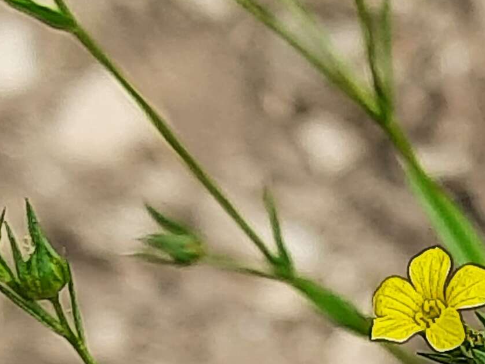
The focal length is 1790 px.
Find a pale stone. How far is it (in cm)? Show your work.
Position in the image: (98, 123)
Edges: (65, 93), (134, 154)
Span in pixels = √((134 − 65)² + (154 − 93)²) = 92 px
True span ≈ 1.2 cm
Distance from the camera = focal length × true span / span in pixels = 1790 × 1.2 / 92 = 23.3 cm
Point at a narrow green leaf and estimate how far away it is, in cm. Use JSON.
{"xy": [460, 237], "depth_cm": 15.9}
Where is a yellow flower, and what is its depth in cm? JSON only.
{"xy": [430, 300], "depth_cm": 12.5}
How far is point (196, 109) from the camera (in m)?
0.234
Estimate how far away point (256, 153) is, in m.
0.234
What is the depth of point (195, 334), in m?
0.227
